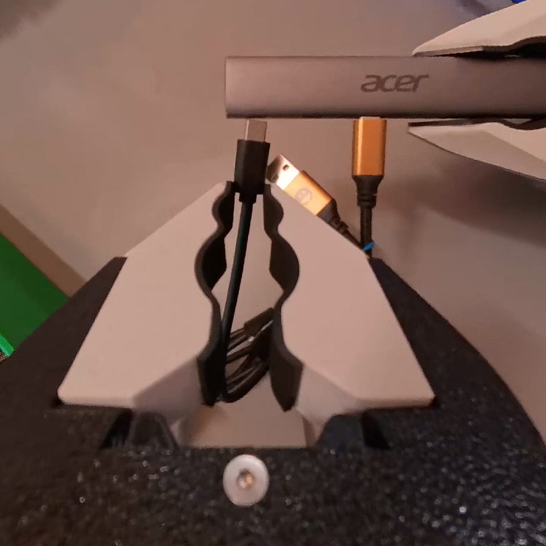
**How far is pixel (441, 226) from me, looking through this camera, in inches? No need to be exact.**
10 in.

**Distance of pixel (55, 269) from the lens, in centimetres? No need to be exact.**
28 cm.

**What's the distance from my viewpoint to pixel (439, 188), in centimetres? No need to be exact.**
25 cm.

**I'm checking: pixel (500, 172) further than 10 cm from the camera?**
Yes.

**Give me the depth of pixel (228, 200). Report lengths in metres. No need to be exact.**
0.12 m.

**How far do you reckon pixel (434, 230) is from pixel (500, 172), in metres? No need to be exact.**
0.06 m.

